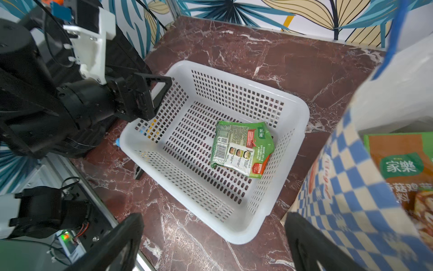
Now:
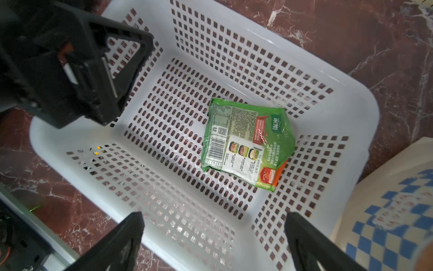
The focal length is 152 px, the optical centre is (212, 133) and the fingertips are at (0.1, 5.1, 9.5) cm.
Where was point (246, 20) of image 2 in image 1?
[232, 75]
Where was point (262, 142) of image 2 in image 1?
[253, 146]
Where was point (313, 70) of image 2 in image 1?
[273, 95]
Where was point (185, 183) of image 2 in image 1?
[200, 178]
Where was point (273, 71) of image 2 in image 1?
[254, 99]
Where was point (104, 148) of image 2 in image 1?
[151, 153]
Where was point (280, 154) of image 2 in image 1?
[265, 153]
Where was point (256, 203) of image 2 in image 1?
[250, 190]
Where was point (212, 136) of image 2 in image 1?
[217, 143]
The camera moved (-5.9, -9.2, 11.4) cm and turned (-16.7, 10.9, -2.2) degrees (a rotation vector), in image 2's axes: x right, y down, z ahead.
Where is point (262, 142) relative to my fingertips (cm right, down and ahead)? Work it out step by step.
Same point in image 1: (253, 146)
Lens distortion: small
Without the rotation = (253, 146) rotated by (16.7, -10.9, 2.2) degrees = (224, 102)
Shift in y = 102 - 142 = -40 px
Pixels from centre = 102 - 133 = -31 px
Depth = (focal length * move down - pixels from centre * move ahead) / shift = (152 * (-9.2) - (-31) * 11.4) / (-40) = (-1398.4 - (-353.4)) / (-40) = -1045 / (-40) = 26.1 cm
Right of the camera = (x - centre x) * depth / focal length = (262 - 212) * 26.1 / 152 = 8.6 cm
Down from the camera = (y - centre y) * depth / focal length = (142 - 133) * 26.1 / 152 = 1.5 cm
Offset = (right, down, depth) - fingertips = (8.6, 1.5, 26.1) - (0.1, 5.1, 9.5) = (8.5, -3.6, 16.6) cm
Is that point where the fingertips would close? no
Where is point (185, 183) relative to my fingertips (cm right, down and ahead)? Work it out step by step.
Same point in image 1: (200, 178)
Lens distortion: small
Without the rotation = (200, 178) rotated by (16.7, -10.9, 2.2) degrees = (170, 132)
Shift in y = 132 - 183 = -51 px
Pixels from centre = 132 - 133 = -1 px
Depth = (focal length * move down - pixels from centre * move ahead) / shift = (152 * (-9.2) - (-1) * 11.4) / (-51) = (-1398.4 - (-11.4)) / (-51) = -1387 / (-51) = 27.2 cm
Right of the camera ~ -4.9 cm
Down from the camera ~ 8.3 cm
Offset = (right, down, depth) - fingertips = (-4.9, 8.3, 27.2) - (0.1, 5.1, 9.5) = (-5.0, 3.2, 17.7) cm
Is that point where the fingertips would close? no
